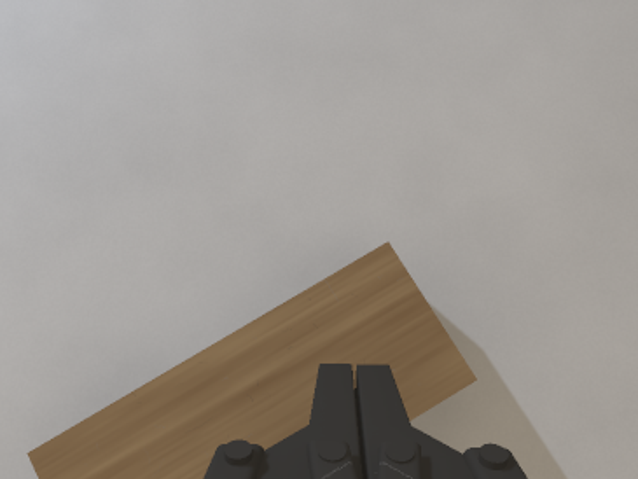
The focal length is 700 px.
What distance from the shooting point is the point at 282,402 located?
151 mm

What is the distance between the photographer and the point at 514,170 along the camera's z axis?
0.186 metres

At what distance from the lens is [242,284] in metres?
0.180

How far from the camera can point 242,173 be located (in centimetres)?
18.8

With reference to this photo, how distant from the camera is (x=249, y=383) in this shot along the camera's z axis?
0.152m

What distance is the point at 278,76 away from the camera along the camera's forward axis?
7.68 inches

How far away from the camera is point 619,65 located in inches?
7.58

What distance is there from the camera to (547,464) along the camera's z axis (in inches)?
6.56
